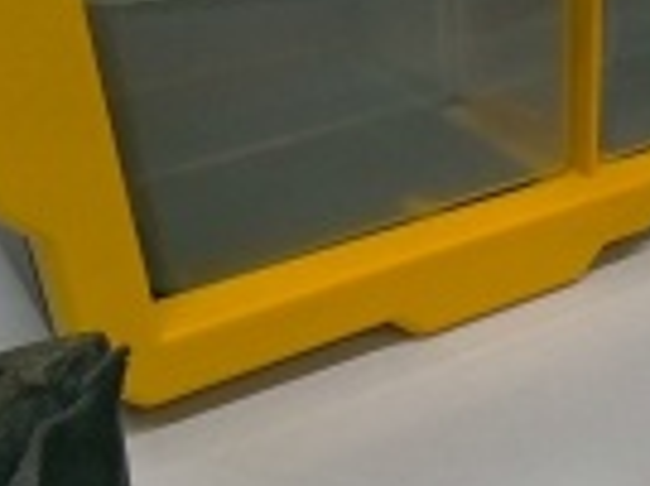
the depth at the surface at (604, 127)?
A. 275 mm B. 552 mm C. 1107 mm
A
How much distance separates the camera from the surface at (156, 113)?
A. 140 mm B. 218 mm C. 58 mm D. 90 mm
B
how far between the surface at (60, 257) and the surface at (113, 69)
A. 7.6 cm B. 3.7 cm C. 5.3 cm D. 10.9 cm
B
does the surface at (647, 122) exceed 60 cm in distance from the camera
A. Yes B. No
B
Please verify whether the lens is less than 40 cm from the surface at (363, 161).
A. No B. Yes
B
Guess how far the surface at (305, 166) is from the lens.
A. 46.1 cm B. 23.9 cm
B
